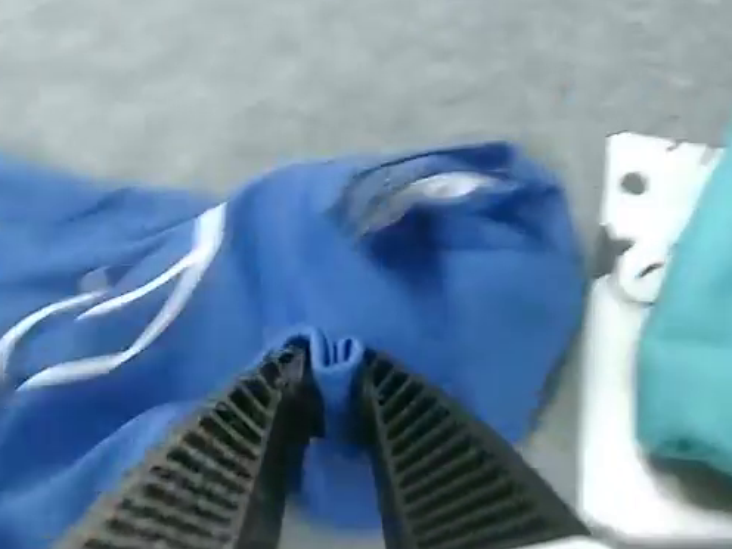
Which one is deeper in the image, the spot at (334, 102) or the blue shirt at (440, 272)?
The spot at (334, 102).
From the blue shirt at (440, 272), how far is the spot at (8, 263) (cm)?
15.3 cm.
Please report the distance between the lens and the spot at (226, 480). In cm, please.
9.5 cm.
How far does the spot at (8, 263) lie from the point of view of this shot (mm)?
241 mm.
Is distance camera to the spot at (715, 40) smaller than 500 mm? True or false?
True.
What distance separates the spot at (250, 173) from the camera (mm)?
278 mm.
